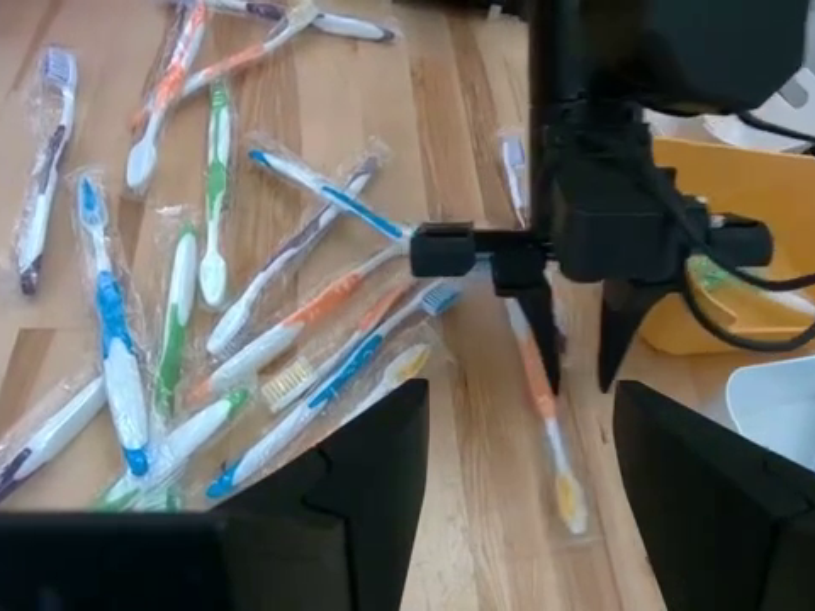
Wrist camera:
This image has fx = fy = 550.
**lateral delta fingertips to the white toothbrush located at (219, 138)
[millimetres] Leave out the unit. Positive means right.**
-177

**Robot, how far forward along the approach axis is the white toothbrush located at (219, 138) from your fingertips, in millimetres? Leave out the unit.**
284

